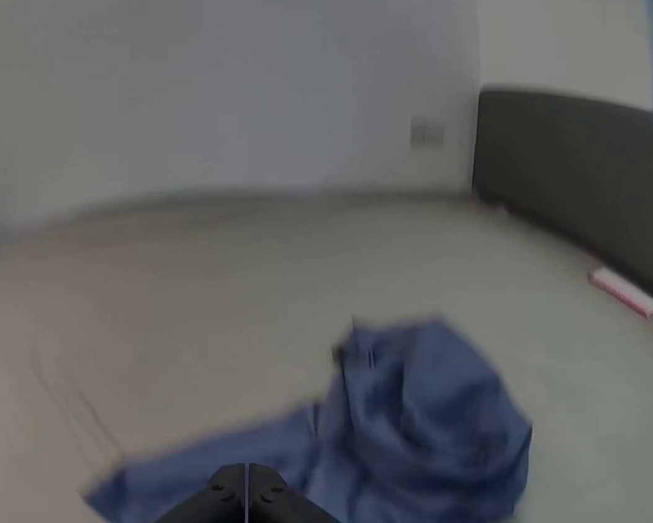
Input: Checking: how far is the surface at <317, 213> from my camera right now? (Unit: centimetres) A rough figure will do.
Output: 111
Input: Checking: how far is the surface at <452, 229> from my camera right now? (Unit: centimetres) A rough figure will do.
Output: 106
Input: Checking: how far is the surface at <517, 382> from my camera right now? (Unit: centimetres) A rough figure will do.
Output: 44
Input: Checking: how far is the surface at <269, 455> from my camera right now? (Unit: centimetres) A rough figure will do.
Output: 31
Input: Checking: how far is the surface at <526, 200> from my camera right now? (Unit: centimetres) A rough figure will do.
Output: 127
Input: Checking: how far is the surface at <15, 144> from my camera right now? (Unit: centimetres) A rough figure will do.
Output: 92
